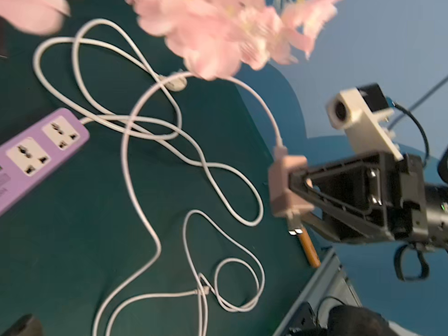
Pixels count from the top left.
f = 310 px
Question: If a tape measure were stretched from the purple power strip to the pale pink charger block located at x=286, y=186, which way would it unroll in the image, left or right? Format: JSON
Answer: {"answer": "right"}

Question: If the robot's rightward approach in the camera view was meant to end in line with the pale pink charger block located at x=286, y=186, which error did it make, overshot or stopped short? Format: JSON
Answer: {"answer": "stopped short"}

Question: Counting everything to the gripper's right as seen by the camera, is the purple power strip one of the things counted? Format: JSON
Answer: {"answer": "no"}

